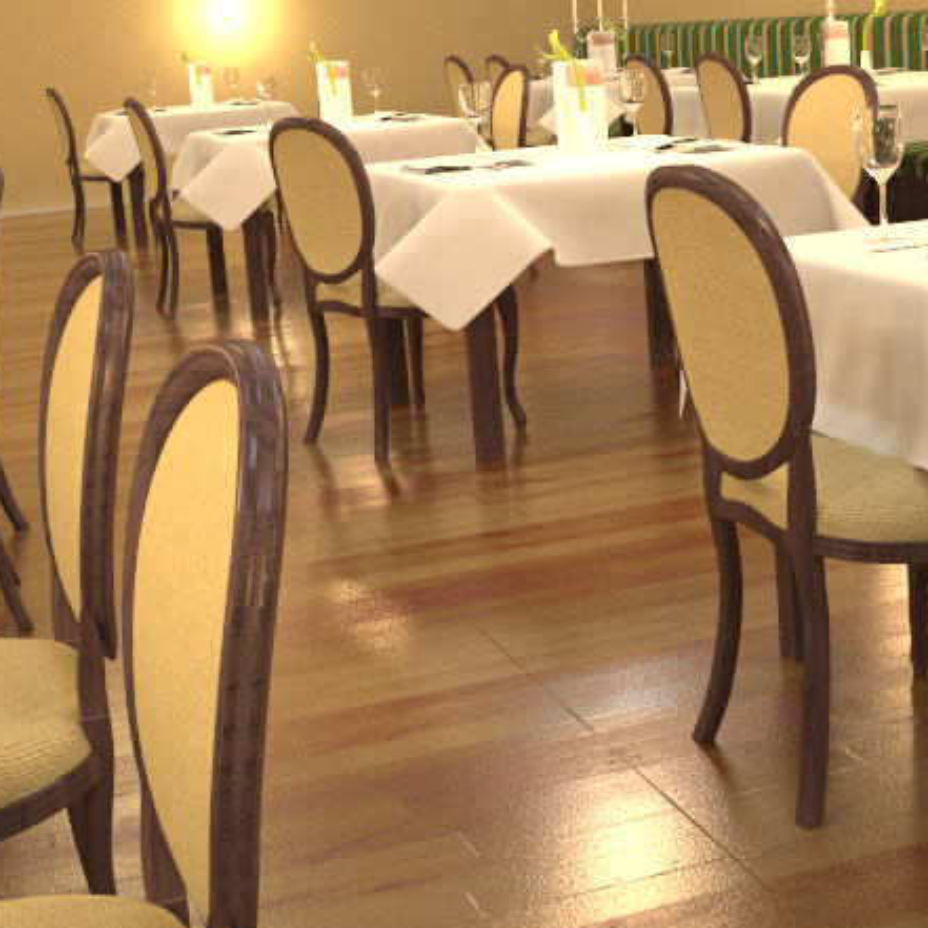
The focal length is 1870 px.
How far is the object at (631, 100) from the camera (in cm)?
576.1
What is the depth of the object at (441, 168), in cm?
540.0
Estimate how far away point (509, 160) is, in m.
5.351
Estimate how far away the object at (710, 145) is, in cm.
534.1
